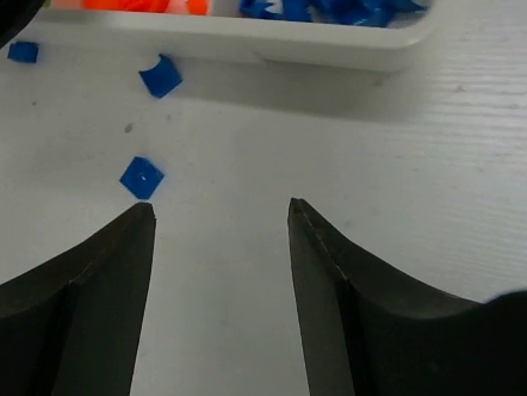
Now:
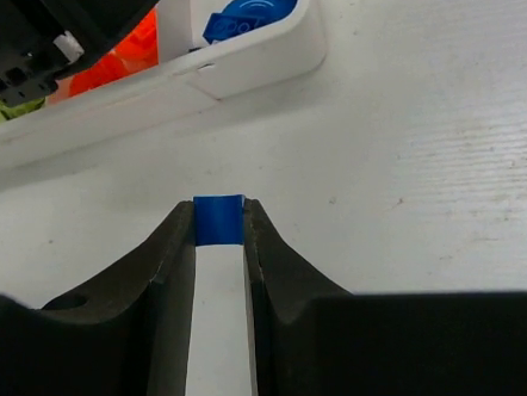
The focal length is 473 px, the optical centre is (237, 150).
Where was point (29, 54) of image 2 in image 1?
moved
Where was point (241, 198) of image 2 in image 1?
on the gripper
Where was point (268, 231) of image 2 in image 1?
on the gripper
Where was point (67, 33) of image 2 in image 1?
moved
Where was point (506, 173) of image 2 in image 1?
out of view
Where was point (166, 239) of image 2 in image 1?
on the gripper
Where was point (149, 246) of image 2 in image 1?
on the gripper
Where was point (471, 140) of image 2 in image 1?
out of view
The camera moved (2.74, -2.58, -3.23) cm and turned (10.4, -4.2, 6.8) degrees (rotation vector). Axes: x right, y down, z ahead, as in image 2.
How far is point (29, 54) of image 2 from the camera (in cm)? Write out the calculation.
Match in image 1: it moved, so can't triangulate
Estimated depth: about 14.4 cm
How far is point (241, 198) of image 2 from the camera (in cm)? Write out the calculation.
Match in image 1: it moves with the camera, so can't triangulate
Estimated depth: about 14.8 cm
